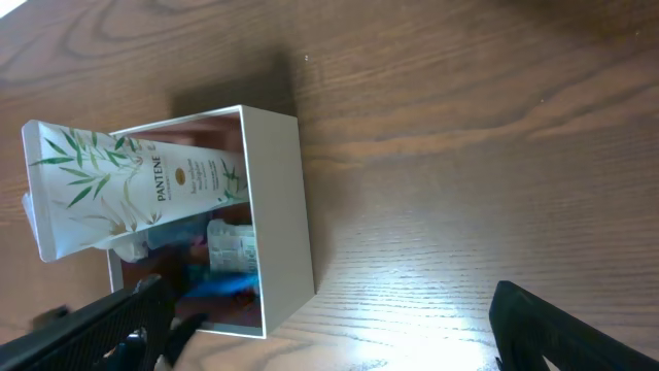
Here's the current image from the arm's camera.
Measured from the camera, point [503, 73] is 27.0 centimetres away.
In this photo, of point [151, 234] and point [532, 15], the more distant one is point [151, 234].
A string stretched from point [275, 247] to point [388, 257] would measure 10.8 centimetres.
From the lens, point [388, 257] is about 31.9 centimetres away.
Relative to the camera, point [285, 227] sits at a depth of 30.8 centimetres.
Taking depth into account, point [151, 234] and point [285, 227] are 14.3 centimetres apart.
